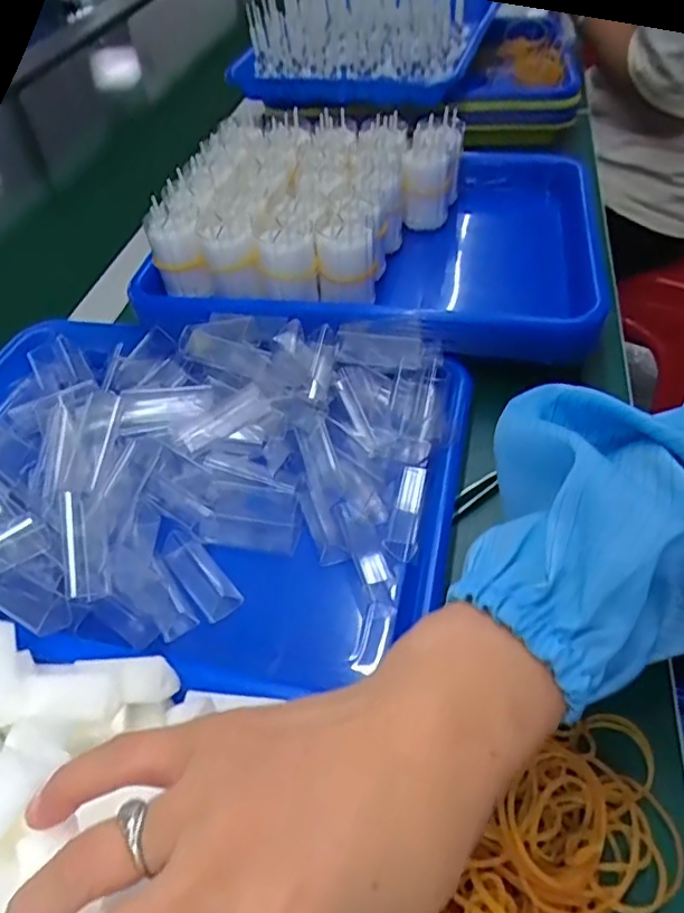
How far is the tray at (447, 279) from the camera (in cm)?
49.8
